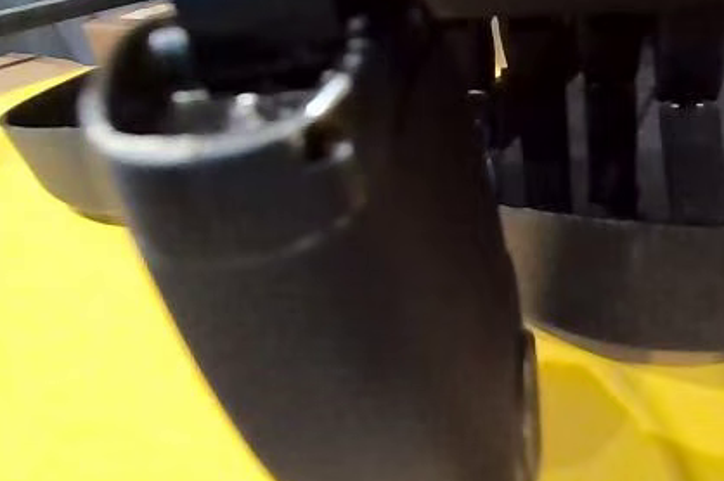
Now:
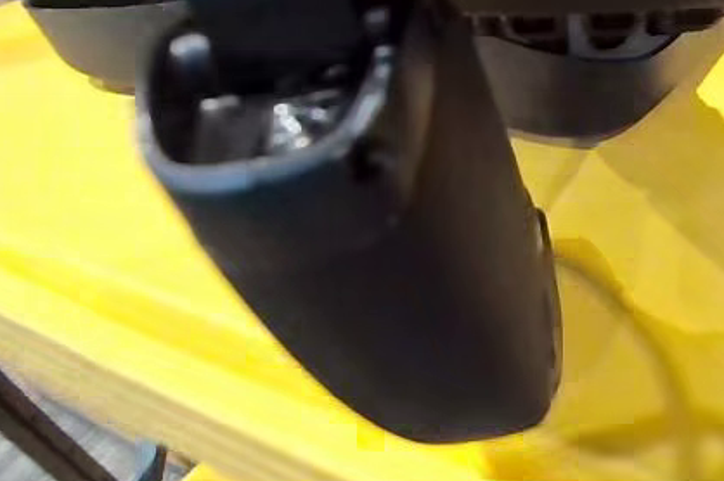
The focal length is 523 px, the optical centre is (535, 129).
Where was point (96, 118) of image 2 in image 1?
[52, 271]
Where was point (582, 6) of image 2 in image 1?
on the gripper
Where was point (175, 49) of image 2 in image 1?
on the gripper
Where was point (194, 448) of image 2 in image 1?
out of view
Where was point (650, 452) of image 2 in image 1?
out of view
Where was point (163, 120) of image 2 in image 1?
on the gripper
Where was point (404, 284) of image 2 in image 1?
on the gripper
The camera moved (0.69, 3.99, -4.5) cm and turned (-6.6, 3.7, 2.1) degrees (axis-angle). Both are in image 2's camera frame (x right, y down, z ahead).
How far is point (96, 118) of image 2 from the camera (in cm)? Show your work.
Match in image 1: (52, 271)
Lens distortion: small
With the camera's turn undone = (52, 271) rotated by (6.6, -3.7, -2.1) degrees = (5, 234)
Disparity in y = 234 - 118 = 116 px
Pixels from centre = 234 - 129 = 105 px
Depth = (focal length * move down - pixels from centre * move ahead) / disparity = (523 * 3.99 - 105 * (-4.5)) / 116 = (2086.77 - (-472.5)) / 116 = 2559.27 / 116 = 22.1 cm
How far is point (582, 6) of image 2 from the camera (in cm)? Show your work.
Match in image 1: it moves with the camera, so can't triangulate
Estimated depth ≈ 7.0 cm
